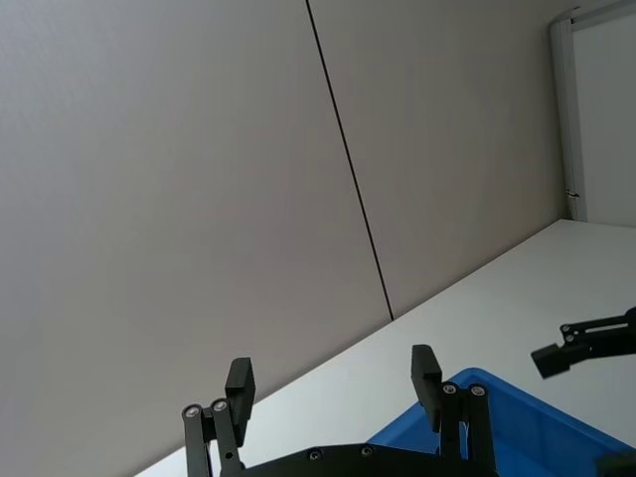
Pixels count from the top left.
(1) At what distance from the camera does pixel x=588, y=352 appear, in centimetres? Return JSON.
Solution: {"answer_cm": 24.5}
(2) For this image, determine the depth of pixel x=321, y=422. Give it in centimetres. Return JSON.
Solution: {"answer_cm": 44.7}
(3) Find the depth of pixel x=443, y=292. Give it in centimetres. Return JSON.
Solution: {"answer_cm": 63.0}
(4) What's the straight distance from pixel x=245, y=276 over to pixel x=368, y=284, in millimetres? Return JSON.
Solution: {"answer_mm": 191}
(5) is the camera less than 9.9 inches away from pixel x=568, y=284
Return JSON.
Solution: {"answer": false}
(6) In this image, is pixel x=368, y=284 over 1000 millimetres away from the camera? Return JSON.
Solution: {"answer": false}
